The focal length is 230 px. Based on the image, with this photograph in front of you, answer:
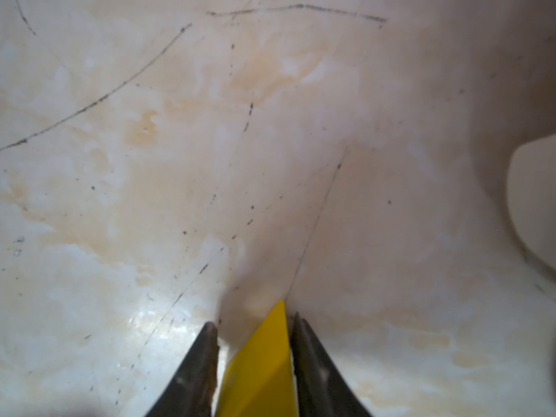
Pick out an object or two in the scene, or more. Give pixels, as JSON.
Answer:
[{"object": "yellow wedge", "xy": [261, 361]}]

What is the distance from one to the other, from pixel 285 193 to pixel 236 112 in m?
0.035

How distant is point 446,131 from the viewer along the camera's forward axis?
0.094 metres

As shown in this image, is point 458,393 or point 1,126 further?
point 458,393

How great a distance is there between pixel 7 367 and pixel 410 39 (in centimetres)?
21.6

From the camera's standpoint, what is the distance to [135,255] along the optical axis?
9.4cm

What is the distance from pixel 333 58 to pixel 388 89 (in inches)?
0.92

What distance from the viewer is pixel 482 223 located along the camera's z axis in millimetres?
99

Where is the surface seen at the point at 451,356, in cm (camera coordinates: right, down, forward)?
(7.1, 5.7, 10.5)

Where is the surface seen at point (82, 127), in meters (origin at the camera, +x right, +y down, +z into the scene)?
(-0.080, -0.031, 0.087)

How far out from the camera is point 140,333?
0.099 metres

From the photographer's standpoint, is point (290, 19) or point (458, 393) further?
point (458, 393)

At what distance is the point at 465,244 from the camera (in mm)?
100

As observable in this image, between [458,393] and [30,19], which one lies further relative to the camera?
[458,393]

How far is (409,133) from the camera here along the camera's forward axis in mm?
94

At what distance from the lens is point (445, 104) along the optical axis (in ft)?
0.305

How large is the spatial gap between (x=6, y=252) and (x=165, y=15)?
117mm

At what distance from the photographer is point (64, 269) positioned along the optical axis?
0.307 ft
